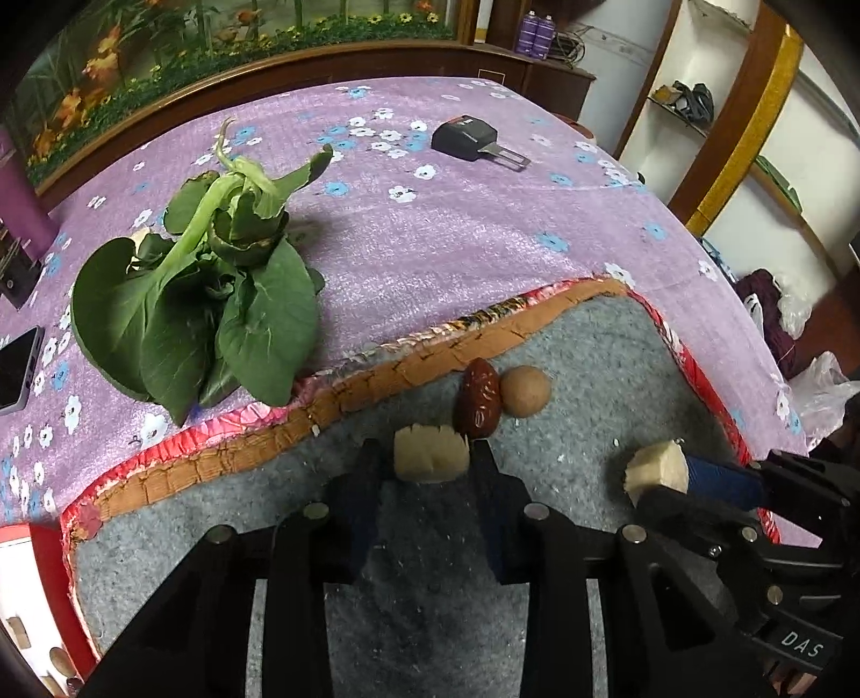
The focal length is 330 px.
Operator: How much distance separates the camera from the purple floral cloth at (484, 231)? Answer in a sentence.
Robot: From the viewpoint of this photo, the purple floral cloth at (484, 231) is 199 mm away.
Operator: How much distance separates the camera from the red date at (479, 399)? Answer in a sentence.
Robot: From the viewpoint of this photo, the red date at (479, 399) is 127 mm away.
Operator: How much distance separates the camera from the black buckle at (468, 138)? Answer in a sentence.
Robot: From the viewpoint of this photo, the black buckle at (468, 138) is 229 mm away.
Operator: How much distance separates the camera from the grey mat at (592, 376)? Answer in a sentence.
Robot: From the viewpoint of this photo, the grey mat at (592, 376) is 150 mm away.
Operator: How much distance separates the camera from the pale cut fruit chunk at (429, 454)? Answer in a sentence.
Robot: From the viewpoint of this photo, the pale cut fruit chunk at (429, 454) is 111 mm away.
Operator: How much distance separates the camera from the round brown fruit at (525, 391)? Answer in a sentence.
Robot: From the viewpoint of this photo, the round brown fruit at (525, 391) is 124 mm away.
